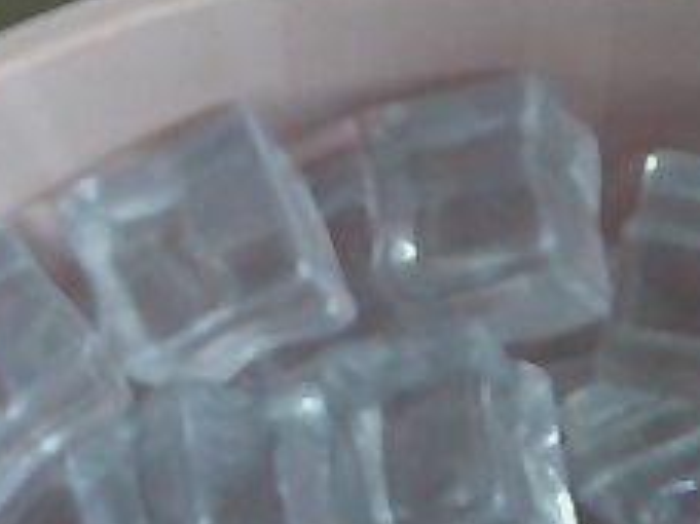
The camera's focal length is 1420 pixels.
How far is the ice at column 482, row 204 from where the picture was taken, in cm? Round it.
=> About 15 cm.
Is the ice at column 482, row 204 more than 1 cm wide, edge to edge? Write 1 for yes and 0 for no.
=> 1
